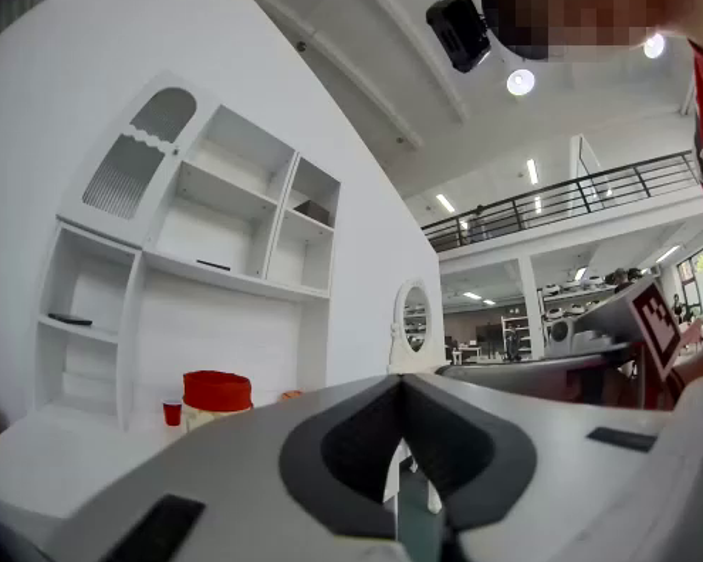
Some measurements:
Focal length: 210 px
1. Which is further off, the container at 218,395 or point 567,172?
Depth comparison of the container at 218,395 and point 567,172: the farther is point 567,172.
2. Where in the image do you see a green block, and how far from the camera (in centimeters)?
There isn't a green block in this view.
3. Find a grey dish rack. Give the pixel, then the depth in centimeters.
This photo doesn't show any grey dish rack.
